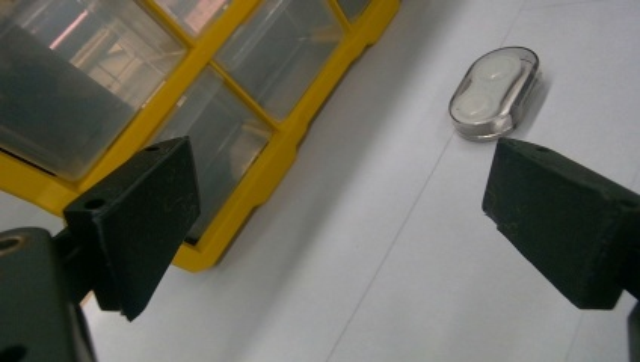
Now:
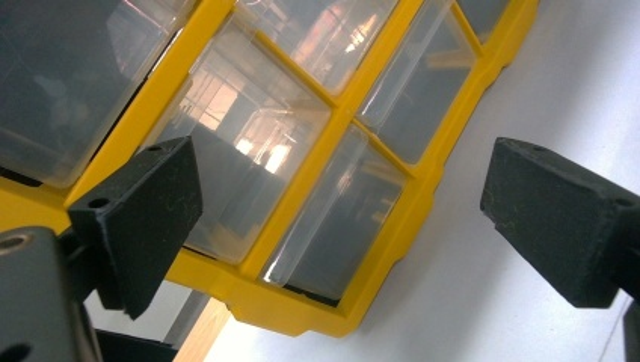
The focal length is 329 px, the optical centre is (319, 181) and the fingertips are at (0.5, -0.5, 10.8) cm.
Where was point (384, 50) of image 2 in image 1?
[245, 1]
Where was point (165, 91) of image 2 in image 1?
out of view
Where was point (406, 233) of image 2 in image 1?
[266, 180]
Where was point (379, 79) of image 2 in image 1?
[239, 29]
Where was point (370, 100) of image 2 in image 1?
[229, 46]
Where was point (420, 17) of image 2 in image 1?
out of view
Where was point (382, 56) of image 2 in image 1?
[243, 7]
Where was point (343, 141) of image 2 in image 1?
[198, 79]
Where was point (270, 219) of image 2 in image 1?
[116, 142]
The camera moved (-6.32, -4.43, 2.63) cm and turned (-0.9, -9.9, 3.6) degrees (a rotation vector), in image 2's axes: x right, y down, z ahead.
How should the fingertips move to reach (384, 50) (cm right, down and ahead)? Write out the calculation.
Same point in image 1: (245, 1)
Lens distortion: small
Without the rotation = (245, 1) rotated by (0.9, 9.9, -3.6) degrees = (292, 2)
Shift in x = 292 - 384 = -92 px
Pixels from centre = 292 - 319 = -27 px
Depth = (focal length * move right - pixels from centre * move ahead) / shift = (329 * (-6.32) - (-27) * 2.63) / (-92) = (-2079.28 - (-71.01)) / (-92) = -2008.27 / (-92) = 21.8 cm
Right of the camera = (x - centre x) * depth / focal length = (384 - 319) * 21.8 / 329 = 4.3 cm
Down from the camera = (y - centre y) * depth / focal length = (50 - 181) * 21.8 / 329 = -8.7 cm
From the fingertips = (right, down, depth) - fingertips = (4.3, -8.7, 21.8) - (0.5, -0.5, 10.8) = (3.8, -8.2, 11.0) cm
If I closed now, would that point be between the fingertips? no
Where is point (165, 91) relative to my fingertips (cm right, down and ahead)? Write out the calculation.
Same point in image 1: out of view, so can't triangulate
Depth by eye ≈ 15.2 cm
Right of the camera = (x - centre x) * depth / focal length = (165 - 319) * 15.2 / 329 = -7.1 cm
Down from the camera = (y - centre y) * depth / focal length = (91 - 181) * 15.2 / 329 = -4.2 cm
From the fingertips = (right, down, depth) - fingertips = (-7.1, -4.2, 15.2) - (0.5, -0.5, 10.8) = (-7.6, -3.7, 4.4) cm
If I closed now, would that point be between the fingertips? no
